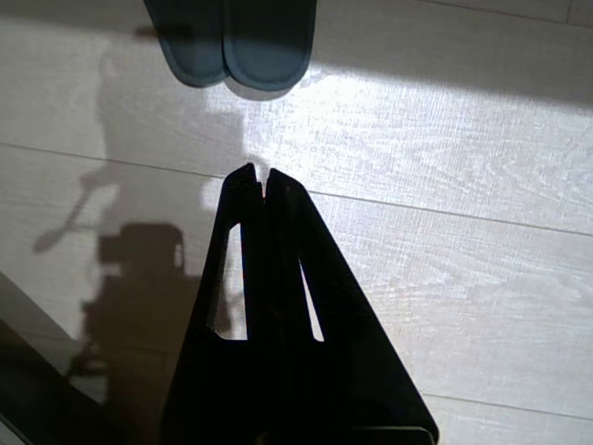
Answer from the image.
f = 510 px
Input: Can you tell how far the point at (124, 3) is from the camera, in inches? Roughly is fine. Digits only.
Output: 18
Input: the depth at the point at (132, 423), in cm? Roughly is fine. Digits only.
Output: 54
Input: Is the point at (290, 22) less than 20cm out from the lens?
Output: no
